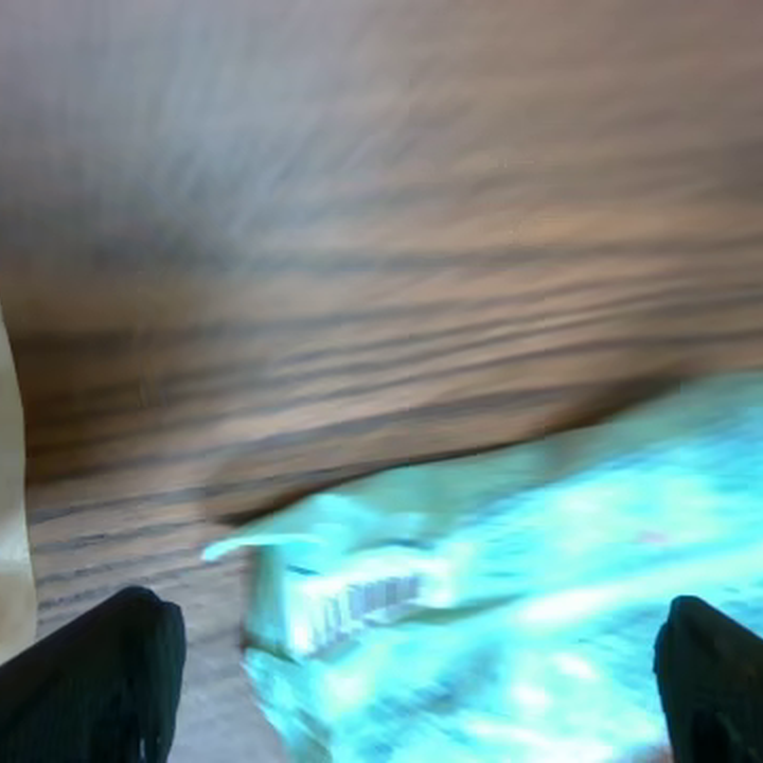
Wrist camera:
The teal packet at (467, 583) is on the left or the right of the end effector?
right
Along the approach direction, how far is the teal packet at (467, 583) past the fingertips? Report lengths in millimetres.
approximately 25 millimetres
